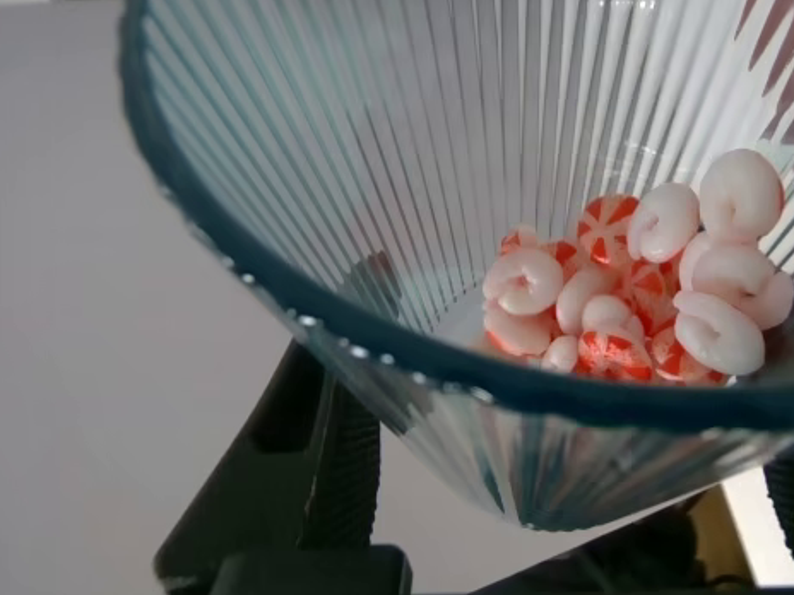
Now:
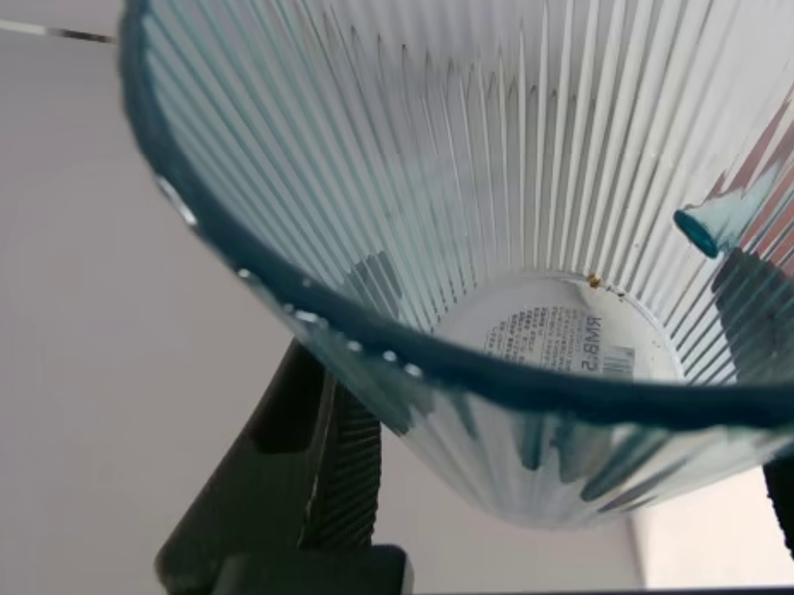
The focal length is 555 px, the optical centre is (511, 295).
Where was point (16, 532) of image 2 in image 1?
[95, 489]
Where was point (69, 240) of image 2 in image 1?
[76, 211]
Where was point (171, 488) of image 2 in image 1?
[224, 432]
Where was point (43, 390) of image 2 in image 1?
[87, 359]
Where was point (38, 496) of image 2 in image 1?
[106, 456]
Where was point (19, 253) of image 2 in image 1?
[34, 232]
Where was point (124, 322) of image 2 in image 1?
[145, 282]
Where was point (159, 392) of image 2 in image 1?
[193, 344]
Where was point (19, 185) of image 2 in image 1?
[17, 165]
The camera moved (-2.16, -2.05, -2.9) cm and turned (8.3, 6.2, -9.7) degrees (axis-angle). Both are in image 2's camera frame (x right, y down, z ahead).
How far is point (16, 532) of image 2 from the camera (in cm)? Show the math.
In image 1: (95, 489)
Lens distortion: small
Without the rotation = (95, 489) rotated by (-8.3, -6.2, 9.7) degrees = (-77, 517)
Parallax in x = -77 - 16 = -93 px
Pixels from centre = -77 - 511 = -588 px
Depth = (focal length * move right - pixels from centre * move ahead) / parallax = (555 * (-2.16) - (-588) * (-2.9)) / (-93) = (-1198.8 - 1705.2) / (-93) = -2904 / (-93) = 31.2 cm
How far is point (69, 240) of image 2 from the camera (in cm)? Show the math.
In image 1: (76, 211)
Lens distortion: small
Without the rotation = (76, 211) rotated by (-8.3, -6.2, 9.7) degrees = (-3, 205)
Parallax in x = -3 - 69 = -72 px
Pixels from centre = -3 - 511 = -514 px
Depth = (focal length * move right - pixels from centre * move ahead) / parallax = (555 * (-2.16) - (-514) * (-2.9)) / (-72) = (-1198.8 - 1490.6) / (-72) = -2689.4 / (-72) = 37.4 cm
